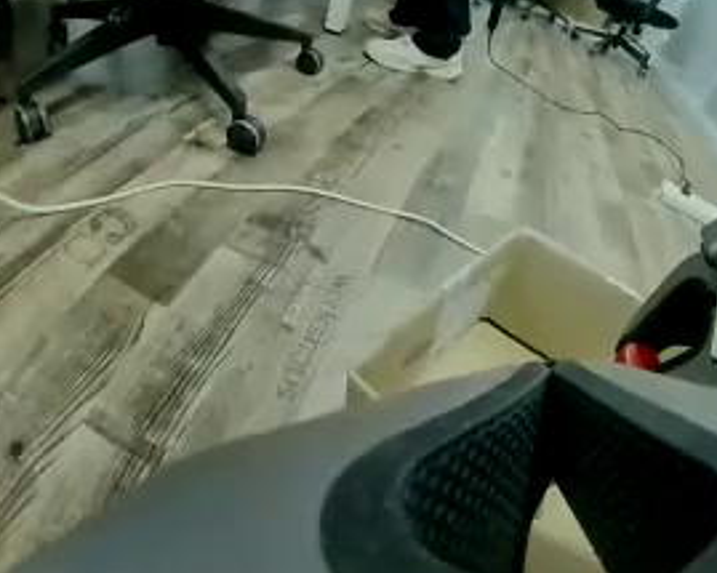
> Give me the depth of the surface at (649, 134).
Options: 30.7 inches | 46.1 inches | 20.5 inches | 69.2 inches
46.1 inches
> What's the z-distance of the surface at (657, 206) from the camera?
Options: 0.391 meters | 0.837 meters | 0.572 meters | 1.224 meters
0.837 meters
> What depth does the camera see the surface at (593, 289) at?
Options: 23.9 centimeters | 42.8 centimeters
42.8 centimeters
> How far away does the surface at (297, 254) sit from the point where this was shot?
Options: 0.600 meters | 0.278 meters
0.600 meters
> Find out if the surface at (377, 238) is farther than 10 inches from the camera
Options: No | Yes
Yes
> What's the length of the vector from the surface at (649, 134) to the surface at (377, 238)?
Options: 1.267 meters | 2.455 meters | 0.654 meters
1.267 meters
